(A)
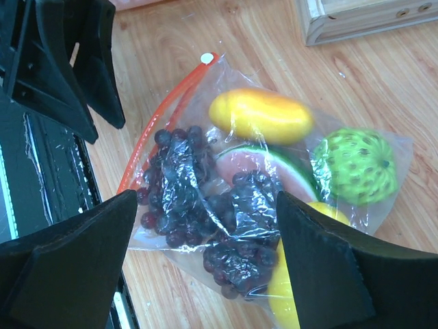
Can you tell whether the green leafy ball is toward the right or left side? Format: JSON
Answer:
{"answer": "right"}
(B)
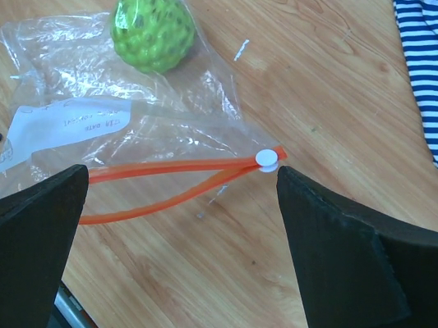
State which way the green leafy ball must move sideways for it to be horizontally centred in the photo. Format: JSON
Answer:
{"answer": "right"}
